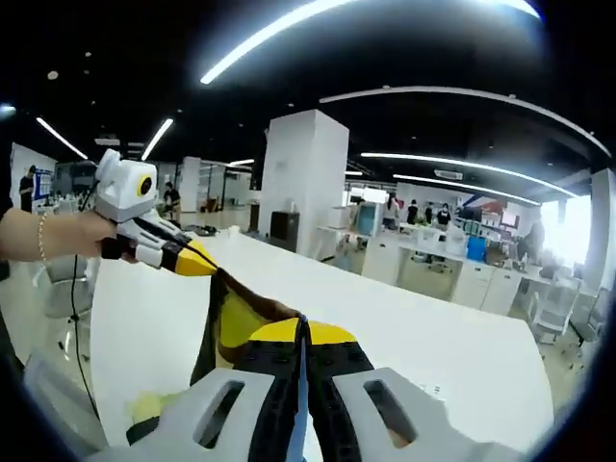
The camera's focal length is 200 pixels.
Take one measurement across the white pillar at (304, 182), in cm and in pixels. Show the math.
Actual size: about 139.2 cm
Edge pixels: (263, 178), (344, 186)
Apparent size = sqrt((344 - 263)^2 + (186 - 178)^2) = 81 px
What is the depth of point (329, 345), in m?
0.08
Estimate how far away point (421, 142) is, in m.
3.53
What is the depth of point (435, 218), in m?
4.82
